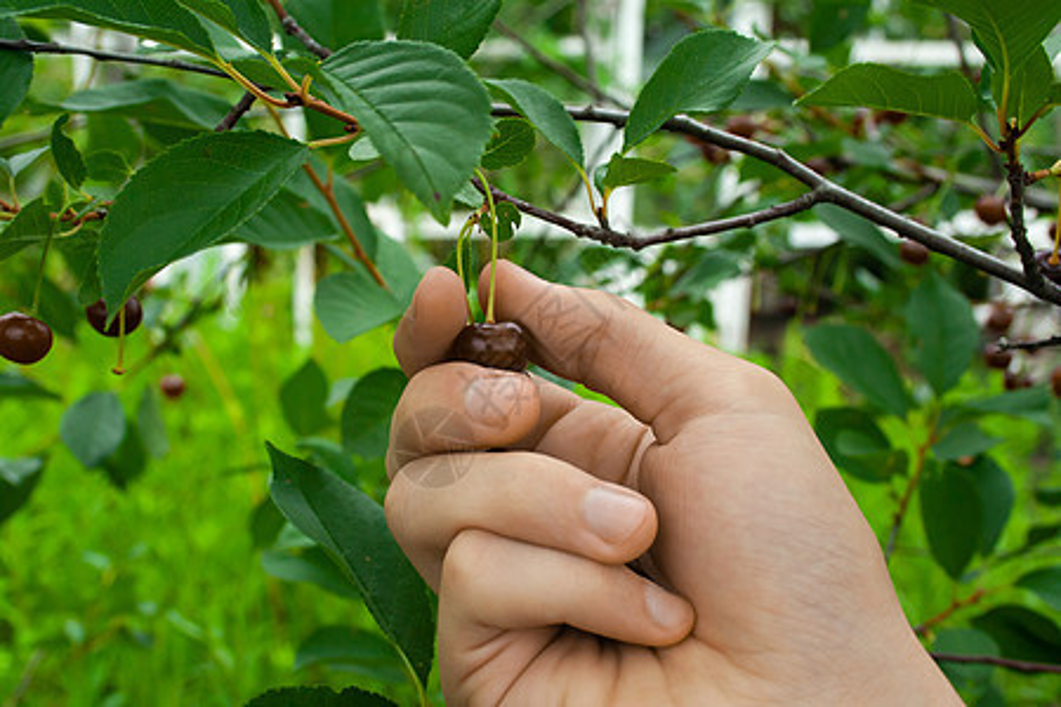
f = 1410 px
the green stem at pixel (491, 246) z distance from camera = 30.2 cm
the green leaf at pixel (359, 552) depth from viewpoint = 31.9 cm
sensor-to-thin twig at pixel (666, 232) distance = 29.9 cm
